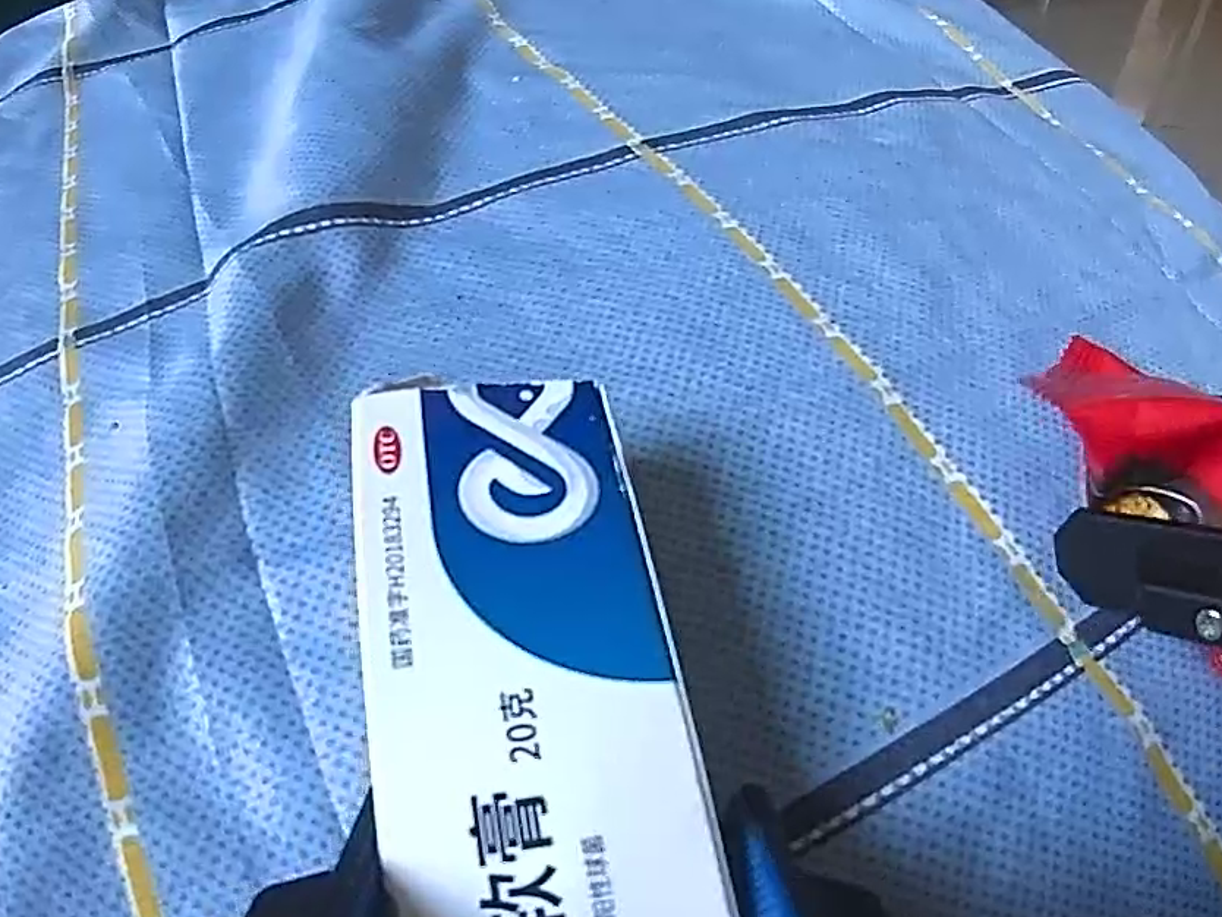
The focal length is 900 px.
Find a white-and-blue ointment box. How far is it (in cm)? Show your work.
Position in the image: (556, 845)
Endpoints: (387, 891), (717, 834)
Apparent size = √((717 - 387)² + (891 - 834)²) = 335 px
Actual size ≈ 4.0 cm
Distance = focal length × actual size / apparent size = 900 × 4.0 / 335 = 10.7 cm
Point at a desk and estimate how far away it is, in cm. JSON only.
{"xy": [12, 465], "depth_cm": 16.6}
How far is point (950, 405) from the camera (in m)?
0.170
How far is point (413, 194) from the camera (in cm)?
20.9
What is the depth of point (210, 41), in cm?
26.6
